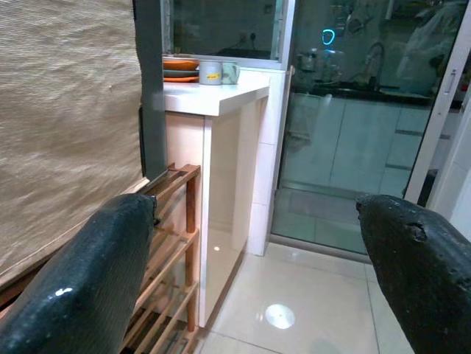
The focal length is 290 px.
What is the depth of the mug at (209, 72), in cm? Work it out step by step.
Real size ≈ 7.3 cm
Edges: (199, 72), (221, 72)
Size in pixels = 221 - 199 = 22 px
Distance = focal length · real size / size in pixels = 290 · 7.3 / 22 = 96.2 cm
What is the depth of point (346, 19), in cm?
105.6
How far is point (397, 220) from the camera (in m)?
0.08
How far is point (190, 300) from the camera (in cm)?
82.9
